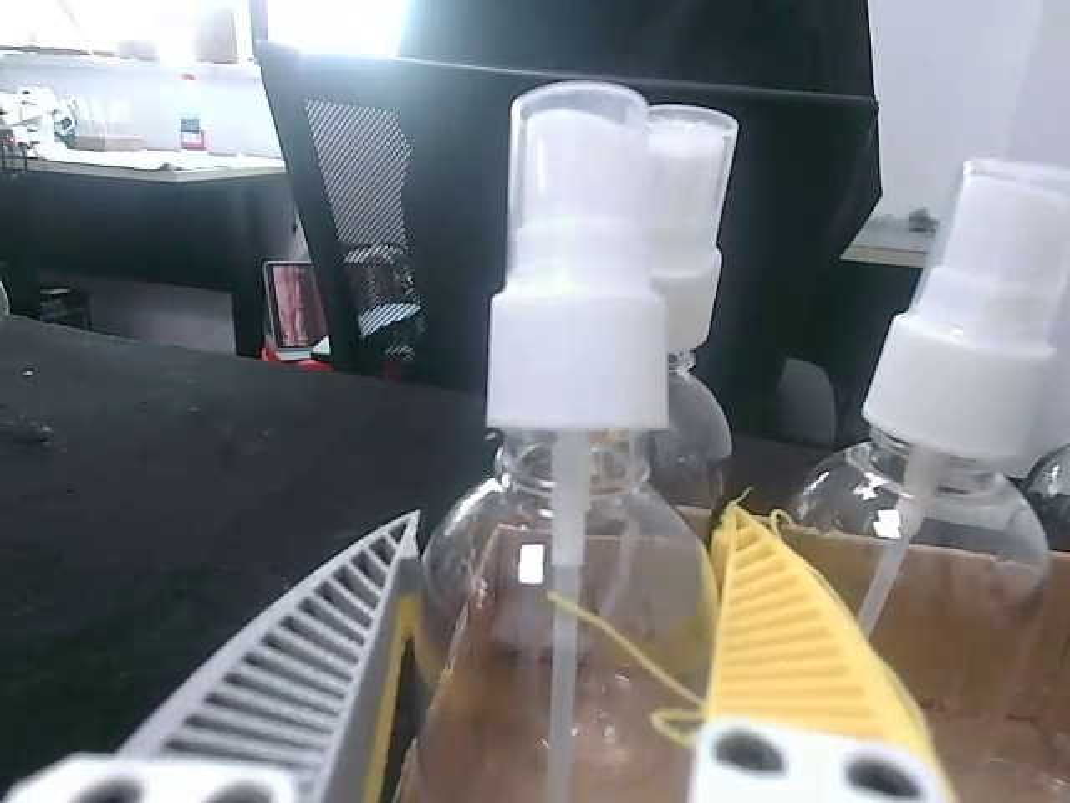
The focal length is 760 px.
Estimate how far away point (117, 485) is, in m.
0.31
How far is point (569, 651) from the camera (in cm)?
10.3
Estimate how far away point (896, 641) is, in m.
0.13
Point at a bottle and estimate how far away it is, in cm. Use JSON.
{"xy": [930, 527], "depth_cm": 12.1}
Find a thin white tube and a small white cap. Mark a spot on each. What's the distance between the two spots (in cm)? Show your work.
Thin white tube: pixel (570, 501), depth ~ 10.3 cm
Small white cap: pixel (960, 377), depth ~ 11.1 cm
Difference in the image plane ~ 6.0 cm
Depth difference = 11.1 - 10.3 = 0.8 cm
Distance = sqrt(difference in the image plane**2 + depth difference**2) = sqrt(6.0**2 + 0.8**2) = 6.1 cm
